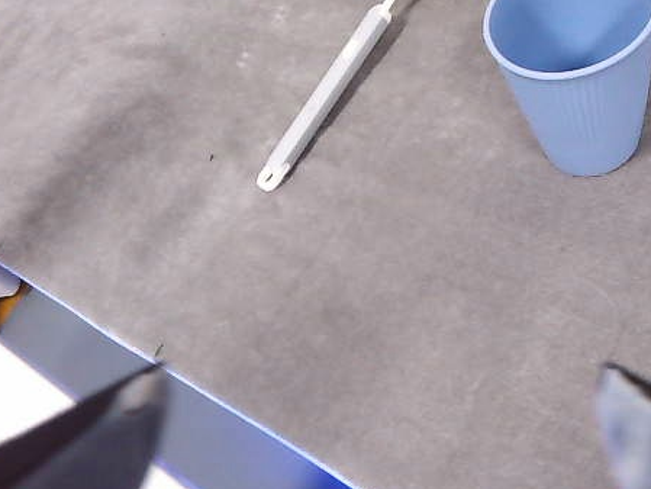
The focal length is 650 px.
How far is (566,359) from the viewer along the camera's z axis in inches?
13.30

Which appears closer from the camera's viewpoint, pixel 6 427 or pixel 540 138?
pixel 540 138

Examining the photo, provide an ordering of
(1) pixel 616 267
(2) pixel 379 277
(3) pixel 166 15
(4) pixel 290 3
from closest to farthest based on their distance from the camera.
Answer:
(1) pixel 616 267 < (2) pixel 379 277 < (4) pixel 290 3 < (3) pixel 166 15

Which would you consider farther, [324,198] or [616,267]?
[324,198]

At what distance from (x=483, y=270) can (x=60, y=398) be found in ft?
1.022

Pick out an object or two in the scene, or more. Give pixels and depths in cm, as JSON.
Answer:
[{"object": "cup brush", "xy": [361, 37], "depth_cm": 49.6}]

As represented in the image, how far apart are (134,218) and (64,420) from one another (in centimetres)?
45.3

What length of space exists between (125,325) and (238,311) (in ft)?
0.316

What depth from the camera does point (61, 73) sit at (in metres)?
0.688

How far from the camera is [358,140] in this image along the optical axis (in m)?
0.473

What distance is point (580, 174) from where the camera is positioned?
14.86 inches

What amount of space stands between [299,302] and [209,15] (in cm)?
32.8

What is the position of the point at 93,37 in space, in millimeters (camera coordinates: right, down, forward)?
(-233, -210, 693)

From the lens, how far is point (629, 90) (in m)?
0.307

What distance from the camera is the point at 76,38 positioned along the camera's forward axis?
706 mm

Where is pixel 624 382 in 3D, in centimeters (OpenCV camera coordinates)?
(5.6, 2.6, 11.9)

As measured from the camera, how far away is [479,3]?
1.579 ft

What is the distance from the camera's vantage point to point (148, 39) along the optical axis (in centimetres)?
64.7
